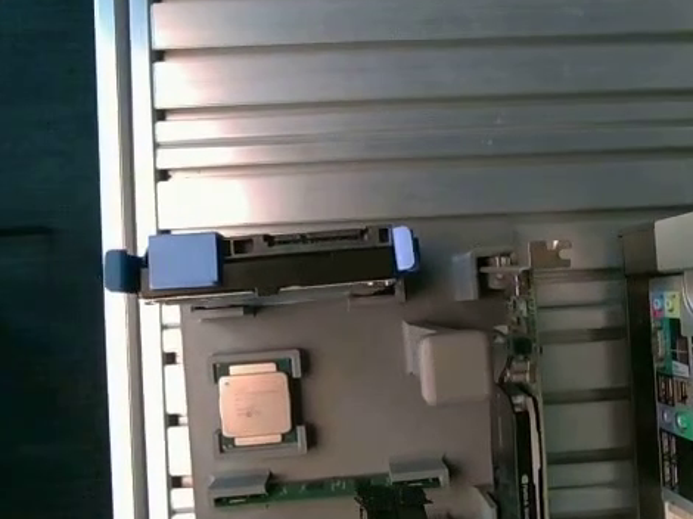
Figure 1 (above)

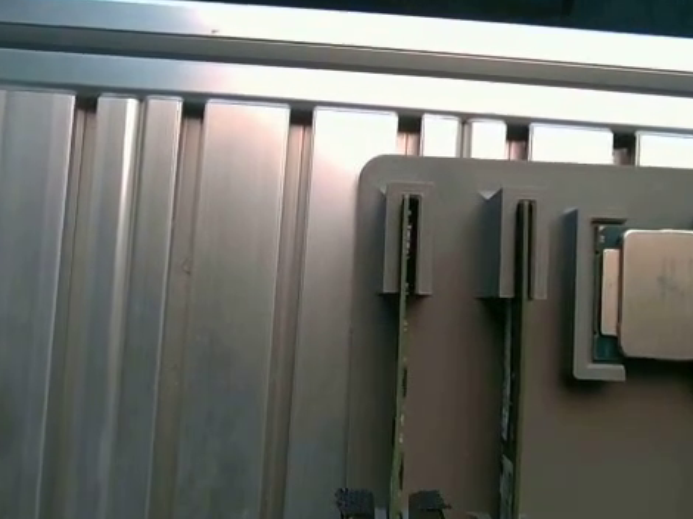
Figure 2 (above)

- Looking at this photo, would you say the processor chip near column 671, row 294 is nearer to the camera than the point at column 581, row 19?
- Yep
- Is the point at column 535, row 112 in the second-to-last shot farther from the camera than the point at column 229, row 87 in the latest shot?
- Yep
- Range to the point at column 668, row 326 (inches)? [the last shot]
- About 7.3 inches
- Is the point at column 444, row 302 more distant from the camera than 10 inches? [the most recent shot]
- Nope
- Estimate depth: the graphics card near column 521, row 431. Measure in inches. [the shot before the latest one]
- About 11.5 inches
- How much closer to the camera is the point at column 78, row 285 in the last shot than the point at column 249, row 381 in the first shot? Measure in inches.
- 5.5 inches
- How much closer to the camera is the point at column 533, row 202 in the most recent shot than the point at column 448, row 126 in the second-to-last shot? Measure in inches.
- 8.3 inches
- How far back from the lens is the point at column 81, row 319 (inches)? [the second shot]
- About 8.4 inches
